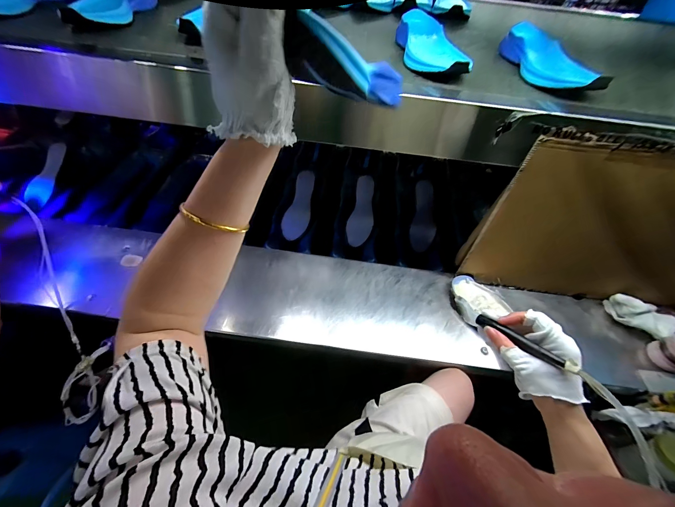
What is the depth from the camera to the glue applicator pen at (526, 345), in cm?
34.2
